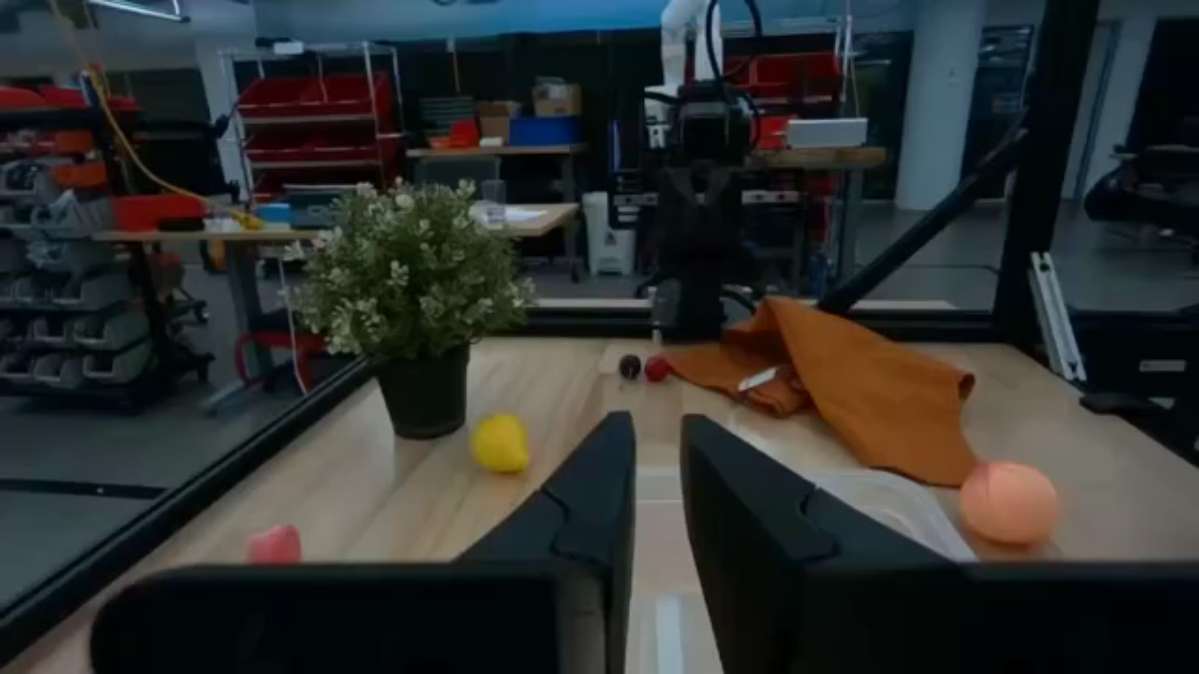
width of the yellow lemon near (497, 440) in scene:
4 centimetres.
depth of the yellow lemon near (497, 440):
46 centimetres.
